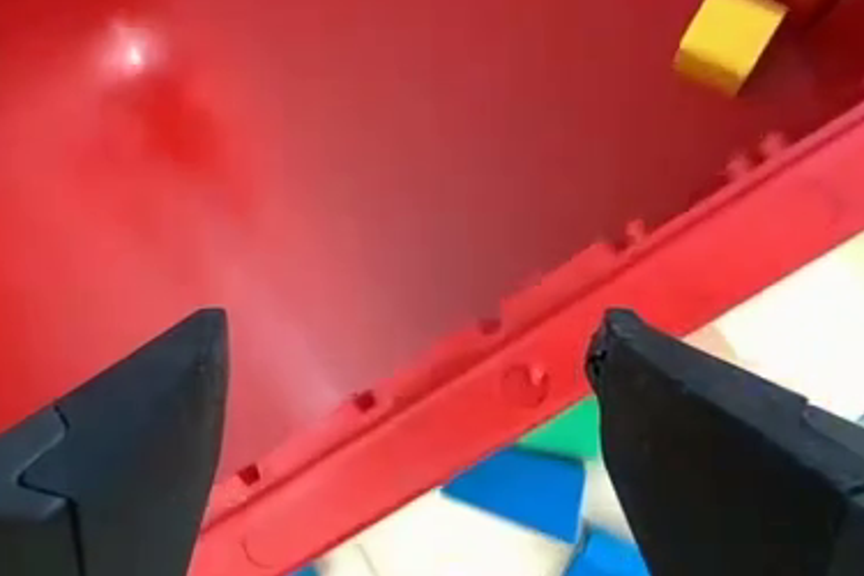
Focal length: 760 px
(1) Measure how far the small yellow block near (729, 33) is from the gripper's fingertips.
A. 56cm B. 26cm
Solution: B
